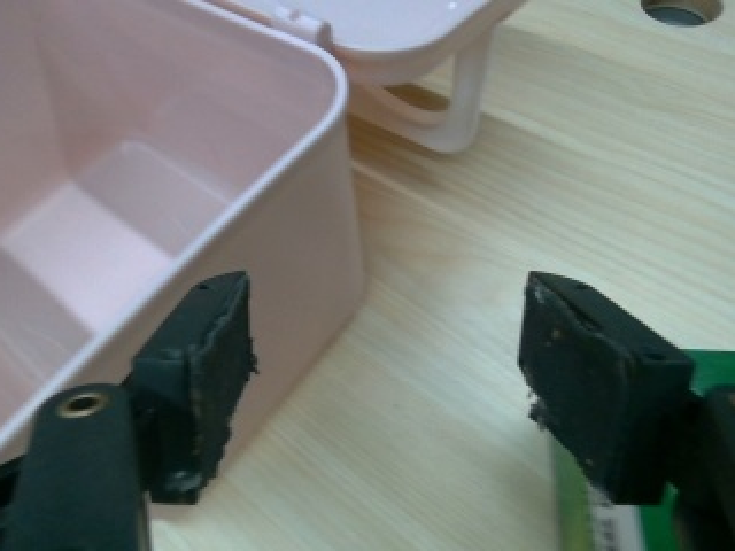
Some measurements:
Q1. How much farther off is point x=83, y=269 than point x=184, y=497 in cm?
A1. 19.8

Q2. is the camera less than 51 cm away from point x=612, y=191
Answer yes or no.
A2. yes

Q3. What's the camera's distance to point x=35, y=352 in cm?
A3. 24.7

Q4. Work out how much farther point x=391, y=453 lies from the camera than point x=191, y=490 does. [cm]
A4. 14.2

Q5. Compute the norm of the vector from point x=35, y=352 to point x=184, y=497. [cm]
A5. 22.6

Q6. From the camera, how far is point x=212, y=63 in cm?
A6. 19.8

